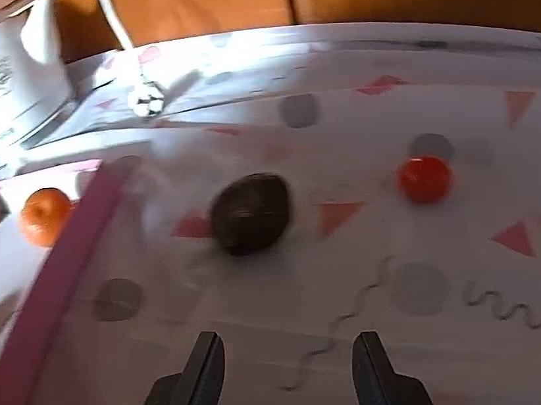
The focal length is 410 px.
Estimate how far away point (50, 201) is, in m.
0.227
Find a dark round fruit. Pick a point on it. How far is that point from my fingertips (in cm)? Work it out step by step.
Where the fingertips would meet: pixel (290, 345), depth ~ 12.9 cm
Dark round fruit: pixel (250, 215), depth ~ 20.4 cm
Forward = object depth - fingertip depth = 20.4 - 12.9 = 7.5 cm
Right of the fingertips ~ -2.0 cm
Down from the fingertips ~ -4.6 cm
Distance = sqrt(forward**2 + right**2 + down**2) = sqrt(7.5**2 + (-2.0)**2 + (-4.6)**2) = 9.0 cm
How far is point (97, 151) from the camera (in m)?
0.303
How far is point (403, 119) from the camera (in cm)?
26.5
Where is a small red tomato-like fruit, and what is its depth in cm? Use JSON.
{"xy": [424, 179], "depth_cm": 21.5}
